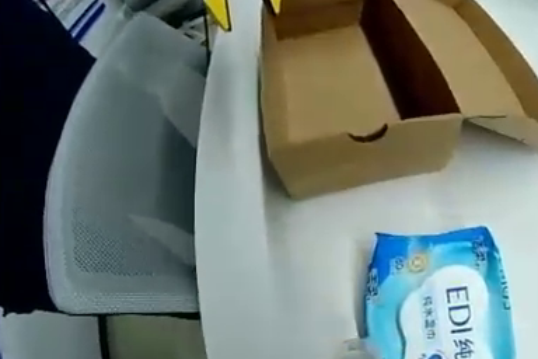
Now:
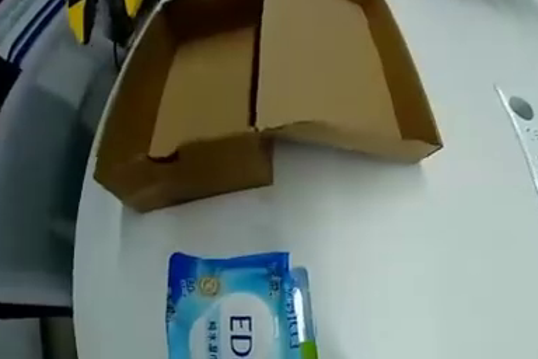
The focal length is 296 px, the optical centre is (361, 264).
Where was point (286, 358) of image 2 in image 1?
[501, 321]
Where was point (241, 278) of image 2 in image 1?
[447, 252]
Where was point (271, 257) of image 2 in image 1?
[475, 231]
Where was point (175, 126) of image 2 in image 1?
[320, 117]
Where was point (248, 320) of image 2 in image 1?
[465, 290]
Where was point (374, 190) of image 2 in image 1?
[525, 174]
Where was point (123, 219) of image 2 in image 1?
[268, 210]
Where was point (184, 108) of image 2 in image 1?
[319, 99]
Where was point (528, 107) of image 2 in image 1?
out of view
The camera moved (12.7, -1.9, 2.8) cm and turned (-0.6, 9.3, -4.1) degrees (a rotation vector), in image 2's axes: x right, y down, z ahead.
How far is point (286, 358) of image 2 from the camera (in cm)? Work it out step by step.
In image 1: (501, 321)
Lens distortion: too large to triangulate
Estimated depth ≈ 20.4 cm
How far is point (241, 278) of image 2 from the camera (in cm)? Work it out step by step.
In image 1: (447, 252)
Lens distortion: too large to triangulate
Estimated depth ≈ 21.1 cm
